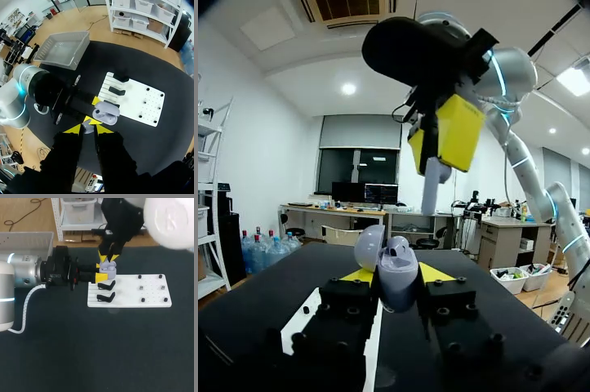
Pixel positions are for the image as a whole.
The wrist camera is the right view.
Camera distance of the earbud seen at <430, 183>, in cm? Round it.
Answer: 9 cm or so.
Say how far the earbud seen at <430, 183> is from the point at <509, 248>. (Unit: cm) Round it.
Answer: I get 196 cm.
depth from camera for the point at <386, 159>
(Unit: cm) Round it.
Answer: That's 310 cm.
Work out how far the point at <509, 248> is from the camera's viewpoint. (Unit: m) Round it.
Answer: Approximately 1.50 m.
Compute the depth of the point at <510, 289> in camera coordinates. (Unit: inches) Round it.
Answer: Depth: 45 in.
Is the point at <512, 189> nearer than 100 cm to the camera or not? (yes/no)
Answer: no
